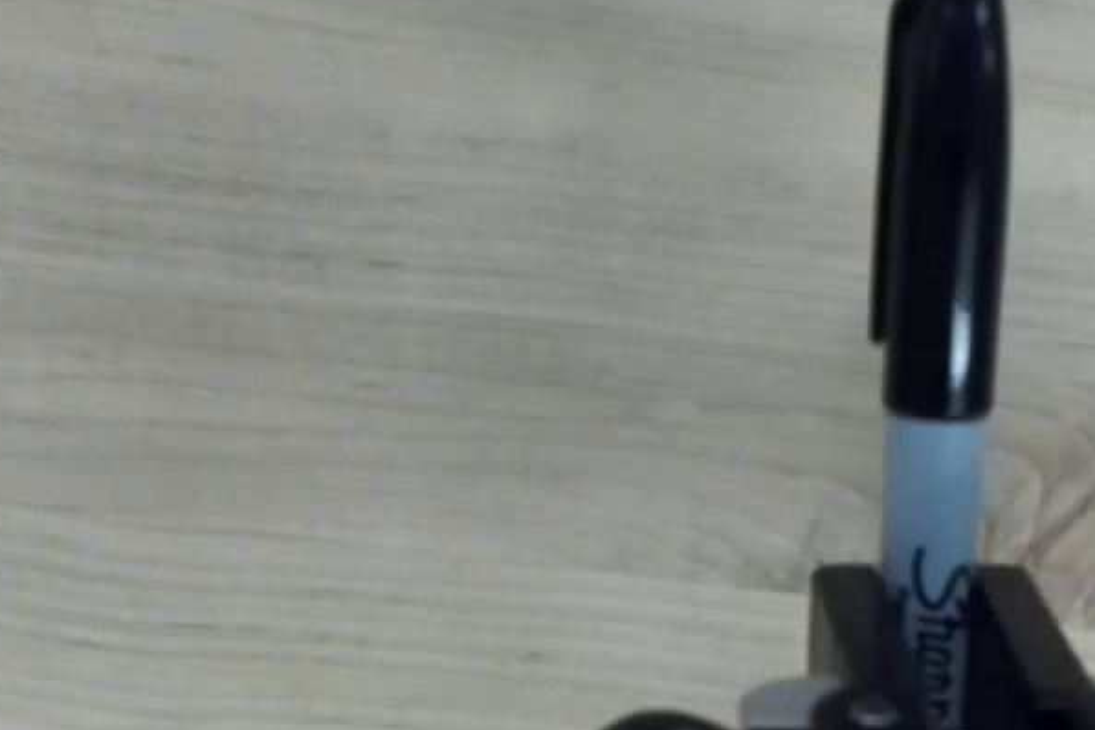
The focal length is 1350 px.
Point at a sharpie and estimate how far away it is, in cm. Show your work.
Location: (941, 191)
Endpoints: (871, 333), (995, 341)
Size in the image = √((995 − 871)² + (341 − 333)²) = 124 px
Real size ≈ 1.5 cm
Depth = focal length × real size / size in the image = 1350 × 1.5 / 124 = 16.3 cm
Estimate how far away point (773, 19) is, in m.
0.211
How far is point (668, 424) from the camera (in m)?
0.229
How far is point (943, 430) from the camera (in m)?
0.157
